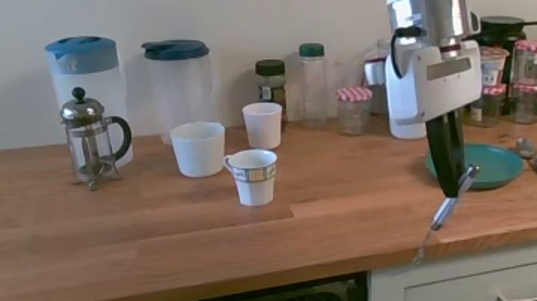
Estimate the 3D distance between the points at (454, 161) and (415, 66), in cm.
13.9
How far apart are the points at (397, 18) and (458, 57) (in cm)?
9.9
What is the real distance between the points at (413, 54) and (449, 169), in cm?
15.1
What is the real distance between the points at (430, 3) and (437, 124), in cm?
12.9
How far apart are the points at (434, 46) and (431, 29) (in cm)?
2.0
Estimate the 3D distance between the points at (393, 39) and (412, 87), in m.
0.050
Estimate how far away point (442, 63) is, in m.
0.650
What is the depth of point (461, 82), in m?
0.689
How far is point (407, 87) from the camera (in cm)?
58.5
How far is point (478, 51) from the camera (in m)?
0.725
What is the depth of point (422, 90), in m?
0.598
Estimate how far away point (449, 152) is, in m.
0.666
